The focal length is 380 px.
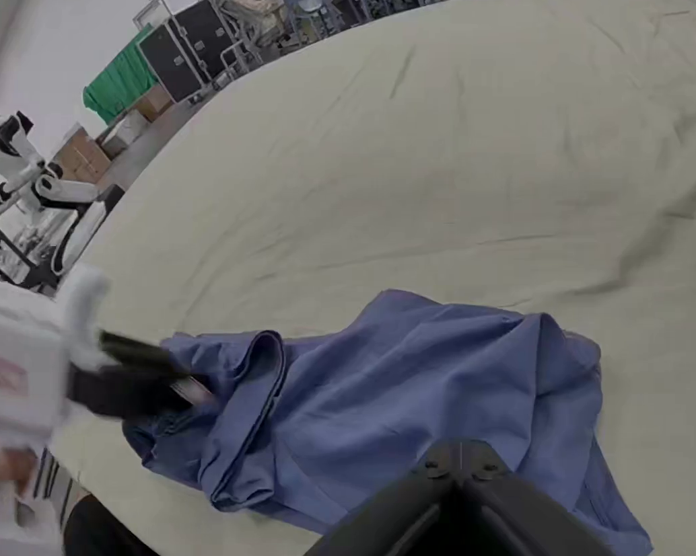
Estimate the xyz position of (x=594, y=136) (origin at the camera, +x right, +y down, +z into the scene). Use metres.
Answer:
(0.253, -0.157, 0.332)

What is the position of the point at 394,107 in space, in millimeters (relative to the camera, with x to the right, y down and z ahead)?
(62, -273, 576)

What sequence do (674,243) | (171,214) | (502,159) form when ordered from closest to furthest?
(674,243) < (502,159) < (171,214)

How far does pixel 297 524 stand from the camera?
246mm

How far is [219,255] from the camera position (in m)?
0.539

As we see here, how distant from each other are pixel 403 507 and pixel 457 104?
53.2cm

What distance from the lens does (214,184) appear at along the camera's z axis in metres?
0.740

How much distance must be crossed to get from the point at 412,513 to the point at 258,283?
1.279 feet

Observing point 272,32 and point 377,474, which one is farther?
point 272,32

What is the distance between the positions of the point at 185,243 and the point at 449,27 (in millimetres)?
749

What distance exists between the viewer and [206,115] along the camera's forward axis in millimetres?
1311

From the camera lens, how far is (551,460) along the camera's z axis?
0.541 feet

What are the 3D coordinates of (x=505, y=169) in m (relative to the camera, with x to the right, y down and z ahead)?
(0.158, -0.115, 0.363)

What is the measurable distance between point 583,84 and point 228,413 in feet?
1.824

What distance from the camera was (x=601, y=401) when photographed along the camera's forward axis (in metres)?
0.185

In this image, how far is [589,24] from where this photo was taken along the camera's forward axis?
20.53 inches

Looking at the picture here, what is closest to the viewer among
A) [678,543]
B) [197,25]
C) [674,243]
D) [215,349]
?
[678,543]

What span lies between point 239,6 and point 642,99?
4.047m

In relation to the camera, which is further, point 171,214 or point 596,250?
point 171,214

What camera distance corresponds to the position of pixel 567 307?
24.1 cm

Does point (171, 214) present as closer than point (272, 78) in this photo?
Yes

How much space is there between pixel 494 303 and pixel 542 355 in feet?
0.286

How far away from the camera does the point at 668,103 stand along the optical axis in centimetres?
30.9
